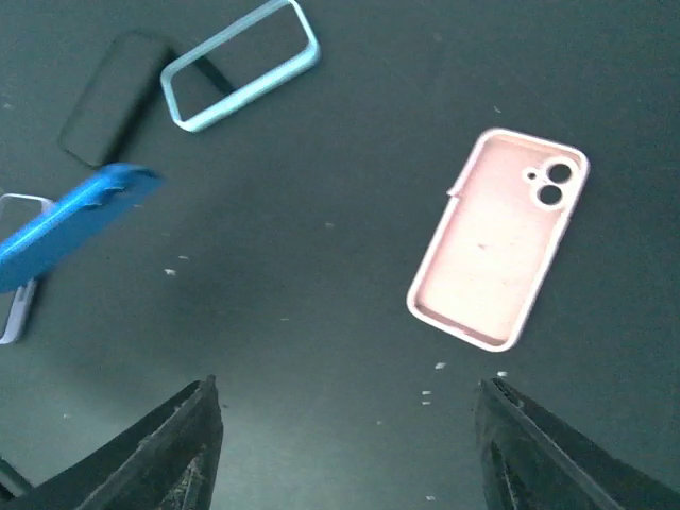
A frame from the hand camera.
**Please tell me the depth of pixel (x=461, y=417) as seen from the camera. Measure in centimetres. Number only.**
27.9

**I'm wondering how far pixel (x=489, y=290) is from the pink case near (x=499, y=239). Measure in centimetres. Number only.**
3.7

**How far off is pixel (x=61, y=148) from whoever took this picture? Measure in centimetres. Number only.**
45.3

